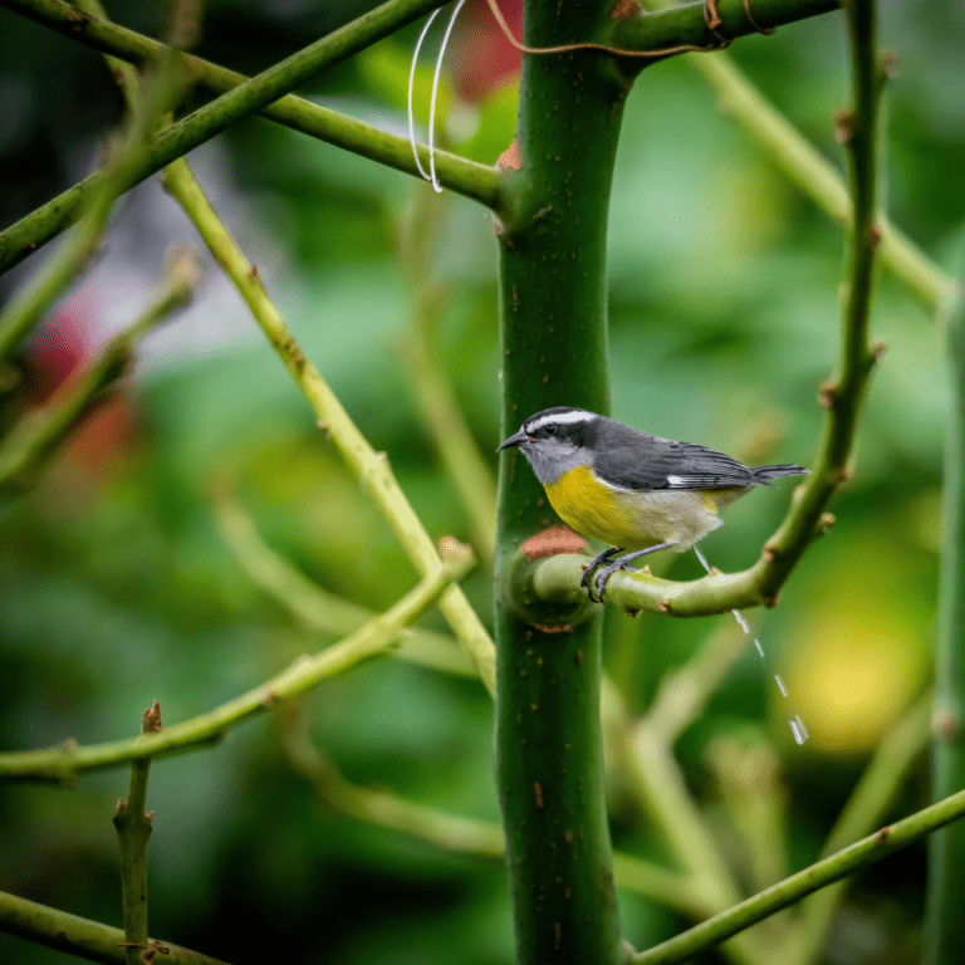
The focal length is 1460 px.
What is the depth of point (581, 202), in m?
0.429
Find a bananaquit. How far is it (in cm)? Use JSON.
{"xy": [632, 484], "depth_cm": 58.3}
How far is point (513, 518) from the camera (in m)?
0.460
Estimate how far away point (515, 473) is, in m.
0.461
